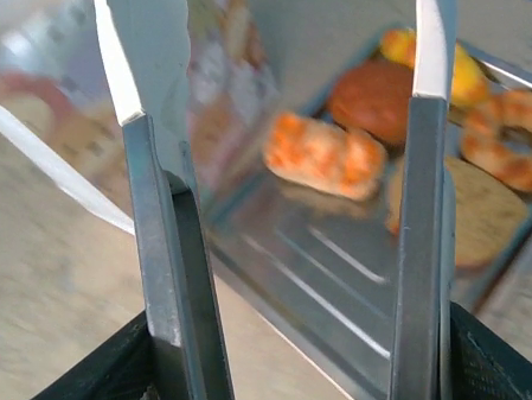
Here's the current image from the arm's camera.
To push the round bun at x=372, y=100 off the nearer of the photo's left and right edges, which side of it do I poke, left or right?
left
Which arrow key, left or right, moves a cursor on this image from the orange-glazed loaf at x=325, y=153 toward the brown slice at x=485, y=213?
right
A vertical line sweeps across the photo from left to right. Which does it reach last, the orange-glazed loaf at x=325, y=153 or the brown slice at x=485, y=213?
the brown slice
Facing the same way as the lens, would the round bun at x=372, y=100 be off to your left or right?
right
